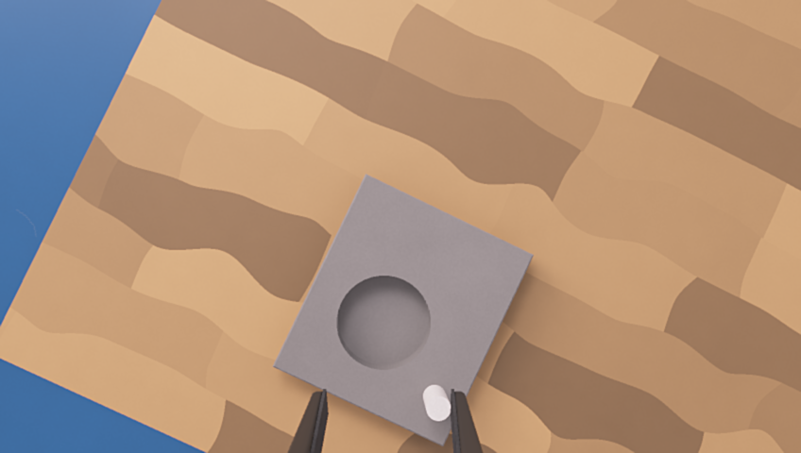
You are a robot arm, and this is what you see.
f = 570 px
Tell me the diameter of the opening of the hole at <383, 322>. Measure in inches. 1.2 inches
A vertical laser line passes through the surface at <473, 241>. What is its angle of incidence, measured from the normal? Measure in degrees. 0°
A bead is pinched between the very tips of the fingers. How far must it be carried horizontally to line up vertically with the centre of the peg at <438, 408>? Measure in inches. 0.7 inches
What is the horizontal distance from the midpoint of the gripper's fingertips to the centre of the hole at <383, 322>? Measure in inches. 0.5 inches
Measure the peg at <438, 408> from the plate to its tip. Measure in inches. 0.5 inches
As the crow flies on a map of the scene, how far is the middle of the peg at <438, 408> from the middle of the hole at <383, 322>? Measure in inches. 1.1 inches
